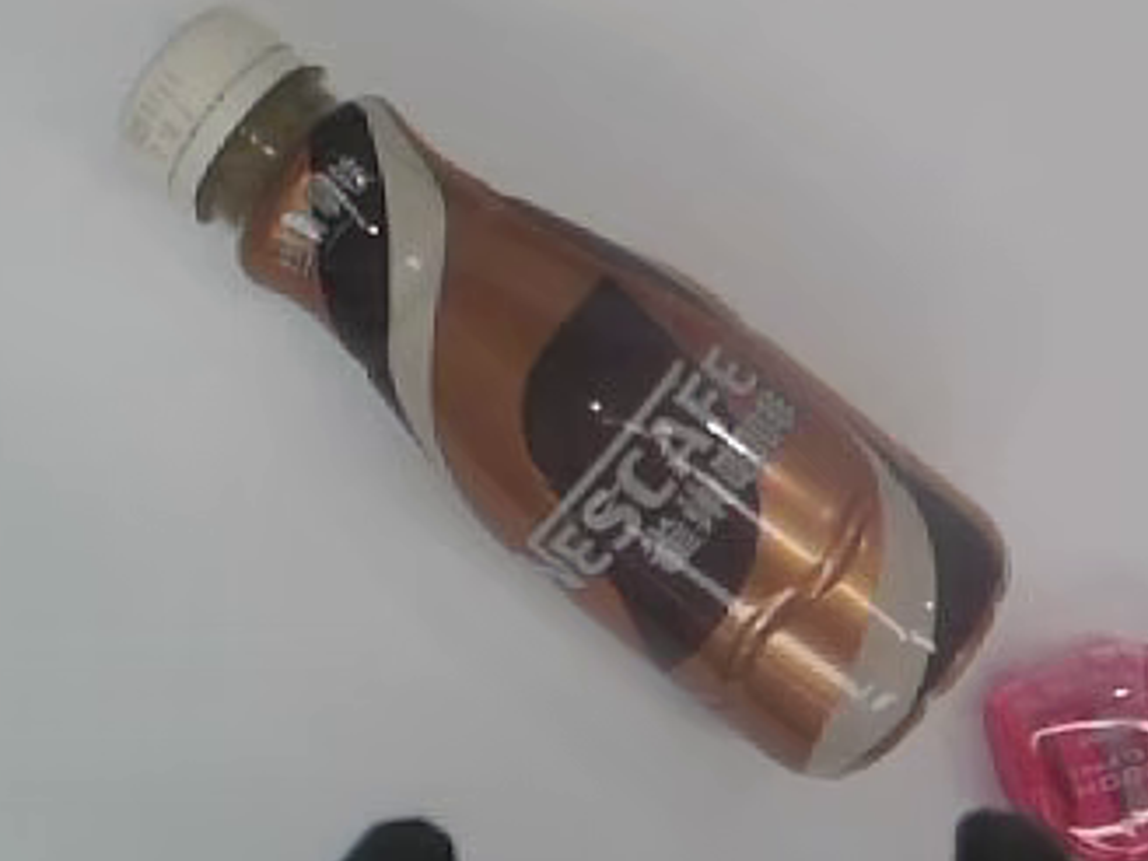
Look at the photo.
Q1. Tell me how long the coffee bottle is, end to end. Use a full sentence.
A1. Judging from the image, the coffee bottle is about 16.4 centimetres long.

Q2. Quick check: width of the coffee bottle? Tell me briefly.
A2. The width of the coffee bottle is 4.9 centimetres.

Q3. Quick one: the coffee bottle or the pink pencil sharpener, which is farther out from the camera? Use a full sentence.
A3. Given the pink pencil sharpener and the coffee bottle, the farther one from the lens is the pink pencil sharpener.

Q4. Straight-line distance, the pink pencil sharpener near (x=1097, y=736) to the coffee bottle near (x=638, y=442)? Use a full sentence.
A4. The straight-line distance between the pink pencil sharpener near (x=1097, y=736) and the coffee bottle near (x=638, y=442) is 11.5 centimetres.

